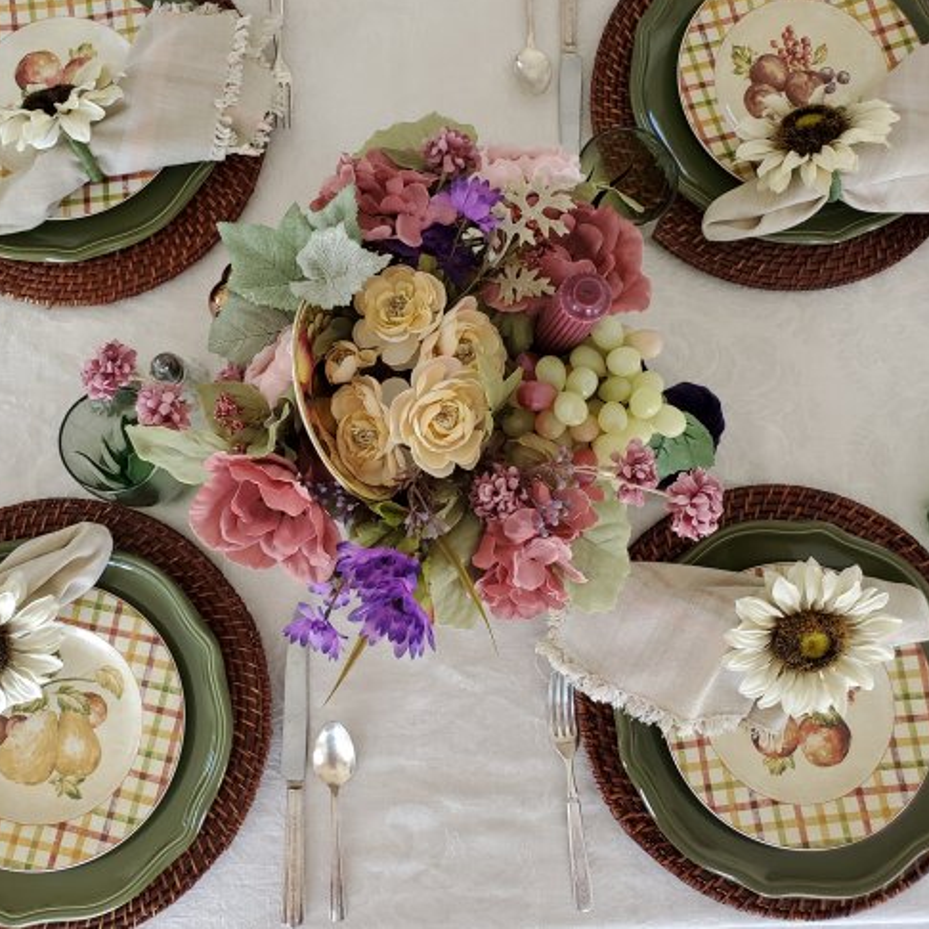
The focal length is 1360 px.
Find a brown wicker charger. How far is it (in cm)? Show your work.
Position in the image: (608, 733)
Endpoints: (704, 893), (864, 507)
Size in pixels = √((864 - 704)² + (893 - 507)²) = 418 px
Physical size ≈ 32.4 cm
Depth = focal length × physical size / size in pixels = 1360 × 32.4 / 418 = 105.4 cm
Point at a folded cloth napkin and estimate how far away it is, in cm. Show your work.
Position in the image: (683, 648)
Endpoints: (549, 660), (928, 622)
Size in pixels = √((928 - 549)² + (660 - 622)²) = 381 px
Physical size ≈ 27.9 cm
Depth = focal length × physical size / size in pixels = 1360 × 27.9 / 381 = 99.6 cm
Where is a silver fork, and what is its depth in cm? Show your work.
Position in the image: (572, 794)
Endpoints: (555, 671), (583, 910)
Size in pixels = √((583 - 555)² + (910 - 671)²) = 241 px
Physical size ≈ 18.6 cm
Depth = focal length × physical size / size in pixels = 1360 × 18.6 / 241 = 105.0 cm
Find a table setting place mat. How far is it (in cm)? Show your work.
Position in the image: (765, 782)
Endpoints: (742, 908), (895, 526)
Size in pixels = √((895 - 742)² + (908 - 526)²) = 412 px
Physical size ≈ 30.9 cm
Depth = focal length × physical size / size in pixels = 1360 × 30.9 / 412 = 102.0 cm
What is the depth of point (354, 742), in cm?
105.9
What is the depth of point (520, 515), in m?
0.791
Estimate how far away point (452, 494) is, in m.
0.831
